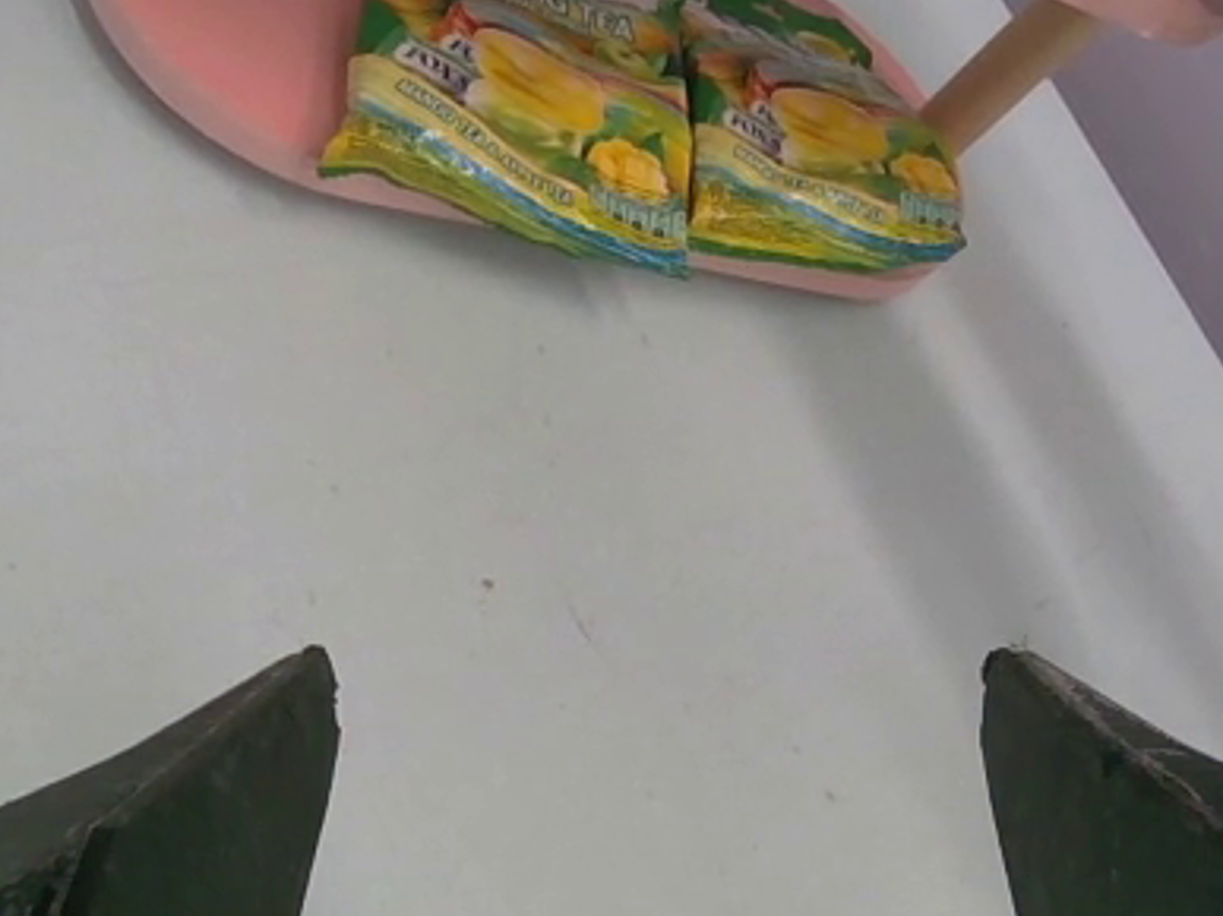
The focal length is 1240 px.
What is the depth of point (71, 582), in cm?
33.1
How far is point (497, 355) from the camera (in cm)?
44.0
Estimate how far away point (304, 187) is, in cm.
42.6
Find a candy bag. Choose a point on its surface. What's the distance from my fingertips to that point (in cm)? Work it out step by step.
Where the fingertips would meet: pixel (652, 678), depth ≈ 14.9 cm
Candy bag: pixel (519, 64), depth ≈ 42.4 cm
Forward = object depth − fingertip depth = 42.4 − 14.9 = 27.5 cm
Right of the fingertips ≈ -4.9 cm
Down from the fingertips ≈ -17.8 cm
Distance = √(forward² + right² + down²) = √(27.5² + (-4.9)² + (-17.8)²) = 33.1 cm
